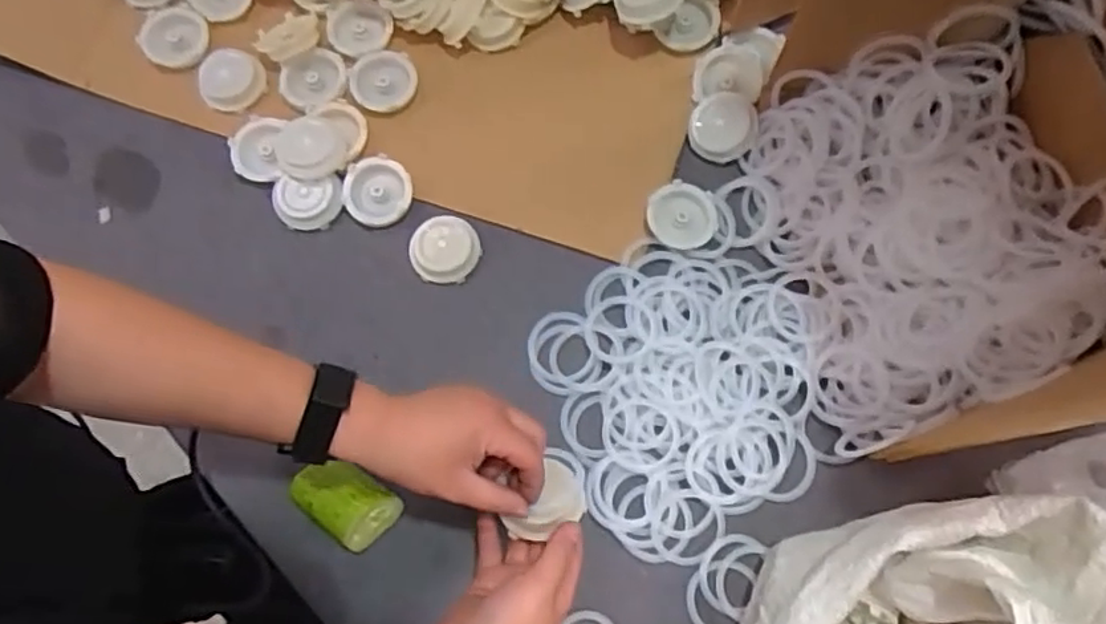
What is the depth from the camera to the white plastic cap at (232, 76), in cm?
65.7
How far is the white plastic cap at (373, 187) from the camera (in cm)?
64.1
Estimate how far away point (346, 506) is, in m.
0.540
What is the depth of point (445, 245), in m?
0.612
